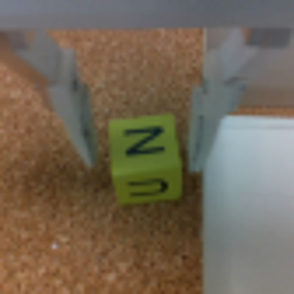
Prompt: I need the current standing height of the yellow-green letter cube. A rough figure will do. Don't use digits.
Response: four centimetres

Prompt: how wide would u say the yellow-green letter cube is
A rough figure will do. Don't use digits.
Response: three centimetres

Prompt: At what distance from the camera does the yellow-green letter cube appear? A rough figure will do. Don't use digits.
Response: eighteen centimetres

